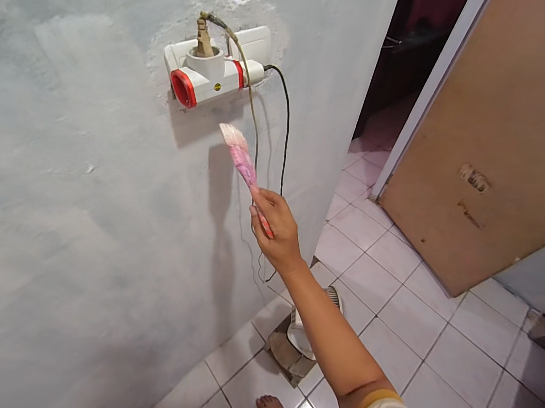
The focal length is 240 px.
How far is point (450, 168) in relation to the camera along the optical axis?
135.8cm

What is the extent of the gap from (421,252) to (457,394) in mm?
780

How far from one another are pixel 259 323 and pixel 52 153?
1385 millimetres

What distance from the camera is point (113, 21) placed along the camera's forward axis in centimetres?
26.4

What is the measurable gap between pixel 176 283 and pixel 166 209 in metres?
0.29

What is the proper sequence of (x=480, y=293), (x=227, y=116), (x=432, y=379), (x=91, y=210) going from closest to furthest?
(x=91, y=210)
(x=227, y=116)
(x=432, y=379)
(x=480, y=293)

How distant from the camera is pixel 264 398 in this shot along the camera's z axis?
1.18 metres

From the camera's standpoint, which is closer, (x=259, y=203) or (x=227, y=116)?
(x=259, y=203)

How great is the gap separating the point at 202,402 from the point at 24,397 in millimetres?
860

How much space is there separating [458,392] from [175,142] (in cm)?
175.9

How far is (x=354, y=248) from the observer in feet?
5.84

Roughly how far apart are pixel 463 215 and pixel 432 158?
383mm

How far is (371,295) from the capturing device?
1.61m

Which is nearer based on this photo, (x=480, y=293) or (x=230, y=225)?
(x=230, y=225)

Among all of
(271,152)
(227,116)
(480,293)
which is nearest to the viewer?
(227,116)

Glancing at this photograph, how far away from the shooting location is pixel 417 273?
5.398 feet

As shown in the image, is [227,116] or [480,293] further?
[480,293]

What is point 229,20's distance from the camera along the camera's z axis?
0.34 metres

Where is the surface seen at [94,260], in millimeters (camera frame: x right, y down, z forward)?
(-323, 102, 433)

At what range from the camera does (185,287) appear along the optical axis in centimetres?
71.8

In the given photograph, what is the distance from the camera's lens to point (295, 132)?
0.63 metres

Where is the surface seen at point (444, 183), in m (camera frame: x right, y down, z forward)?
(1.003, -0.123, 1.402)

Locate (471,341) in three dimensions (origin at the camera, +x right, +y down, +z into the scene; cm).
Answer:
(117.9, 81.2, 141.7)
